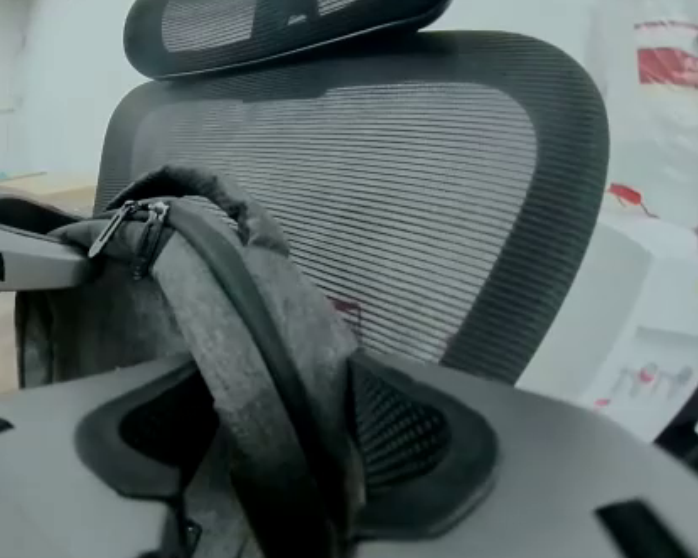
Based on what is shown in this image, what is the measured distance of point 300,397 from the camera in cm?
10.0

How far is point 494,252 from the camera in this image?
0.15 meters

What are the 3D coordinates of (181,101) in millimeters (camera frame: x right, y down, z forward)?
(-186, -203, 206)

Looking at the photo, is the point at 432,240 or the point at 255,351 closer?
the point at 255,351

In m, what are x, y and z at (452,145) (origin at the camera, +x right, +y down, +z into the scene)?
(0.071, -0.082, 0.152)

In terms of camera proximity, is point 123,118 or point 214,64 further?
point 123,118

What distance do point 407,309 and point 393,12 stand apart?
19.3 centimetres

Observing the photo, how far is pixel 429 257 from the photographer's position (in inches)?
6.43

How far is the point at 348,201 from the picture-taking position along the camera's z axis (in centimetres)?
17.5

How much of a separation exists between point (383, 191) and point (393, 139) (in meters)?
0.04

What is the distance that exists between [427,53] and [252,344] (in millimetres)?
206

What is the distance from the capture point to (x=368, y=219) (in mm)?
172

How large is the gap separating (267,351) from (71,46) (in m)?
1.29

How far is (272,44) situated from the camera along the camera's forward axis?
15.2cm

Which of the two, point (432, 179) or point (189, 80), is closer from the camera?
point (432, 179)

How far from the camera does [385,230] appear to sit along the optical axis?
6.68 inches

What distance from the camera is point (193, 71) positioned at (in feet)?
0.58
